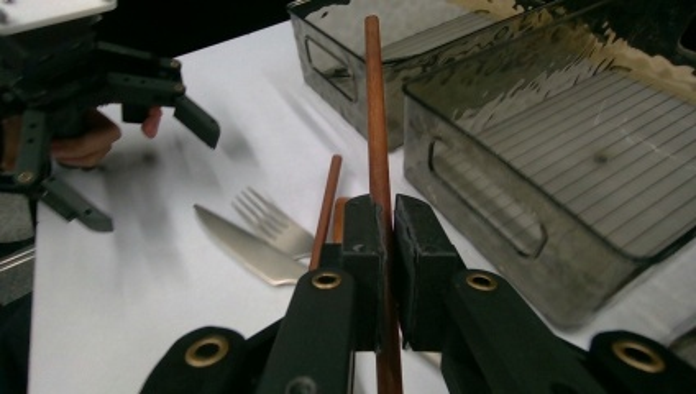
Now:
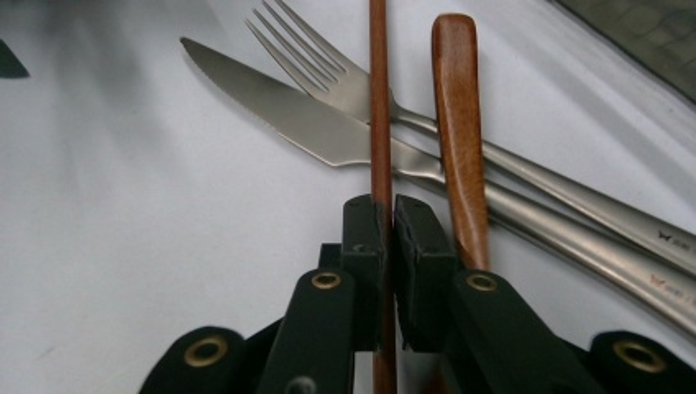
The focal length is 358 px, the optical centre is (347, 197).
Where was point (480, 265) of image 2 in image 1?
hidden
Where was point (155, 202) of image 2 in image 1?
[168, 305]
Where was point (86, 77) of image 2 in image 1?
[134, 225]
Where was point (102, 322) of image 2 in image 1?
[129, 378]
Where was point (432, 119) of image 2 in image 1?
hidden
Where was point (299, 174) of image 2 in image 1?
[255, 289]
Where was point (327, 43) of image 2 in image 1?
[280, 208]
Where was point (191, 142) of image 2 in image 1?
[194, 267]
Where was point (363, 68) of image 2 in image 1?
[300, 223]
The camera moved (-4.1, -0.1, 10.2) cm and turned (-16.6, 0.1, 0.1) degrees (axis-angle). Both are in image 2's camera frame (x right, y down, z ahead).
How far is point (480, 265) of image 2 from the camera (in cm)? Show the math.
Match in image 1: hidden, so can't triangulate
Depth by eye ≈ 9.0 cm
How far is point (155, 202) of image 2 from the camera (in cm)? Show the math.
Match in image 1: (168, 305)
Lens distortion: small
With the camera's turn undone = (168, 305) rotated by (16.6, -0.1, -0.1) degrees = (175, 199)
Shift in x = 175 - 155 = 20 px
Pixels from centre = 175 - 347 = -172 px
Depth = (focal length · move right - pixels from centre · move ahead) / shift = (358 · (-4.1) - (-172) · 10.2) / 20 = (-1467.8 - (-1754.4)) / 20 = 286.6 / 20 = 14.3 cm
